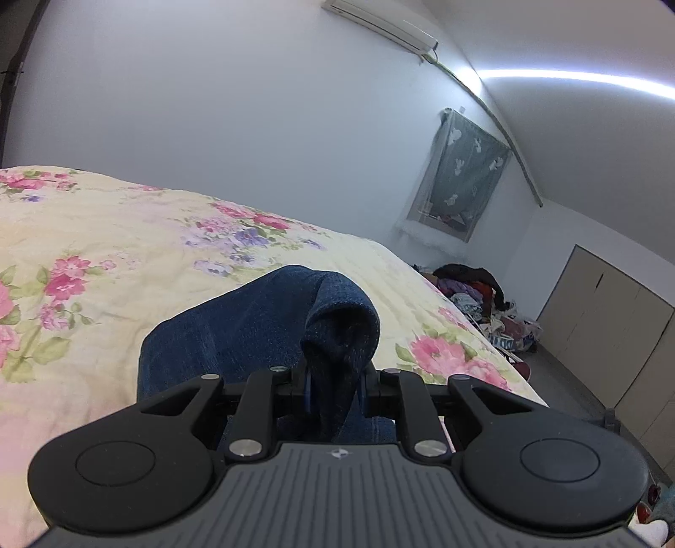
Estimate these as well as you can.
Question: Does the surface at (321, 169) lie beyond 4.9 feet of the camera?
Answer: Yes.

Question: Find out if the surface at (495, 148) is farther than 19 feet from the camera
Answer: No.

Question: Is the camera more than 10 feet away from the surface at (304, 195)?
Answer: No.

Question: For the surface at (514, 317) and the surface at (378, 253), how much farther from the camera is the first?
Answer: Around 4.5 feet.

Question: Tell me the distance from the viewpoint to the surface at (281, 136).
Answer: Around 6.3 feet.

